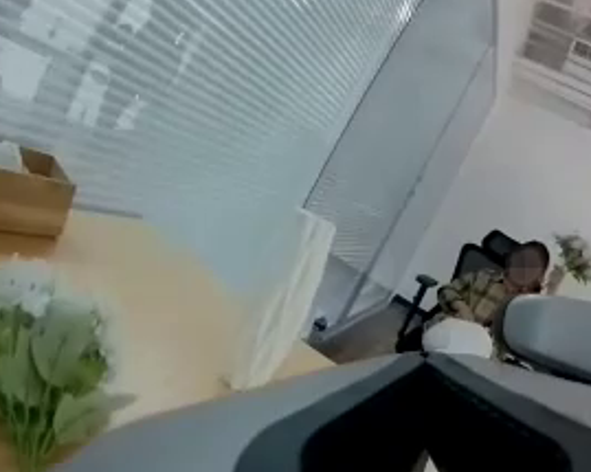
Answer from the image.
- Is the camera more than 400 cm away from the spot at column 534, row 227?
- No.
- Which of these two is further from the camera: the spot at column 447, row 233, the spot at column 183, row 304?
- That would be the spot at column 447, row 233.
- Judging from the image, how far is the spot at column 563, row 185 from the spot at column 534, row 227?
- Looks like 54 cm.
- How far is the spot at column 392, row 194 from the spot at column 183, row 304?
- Just about 149 cm.
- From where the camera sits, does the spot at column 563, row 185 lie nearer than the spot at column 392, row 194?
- No.
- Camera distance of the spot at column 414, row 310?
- The camera is 156 cm from the spot at column 414, row 310.
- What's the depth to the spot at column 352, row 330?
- Close to 238 cm.
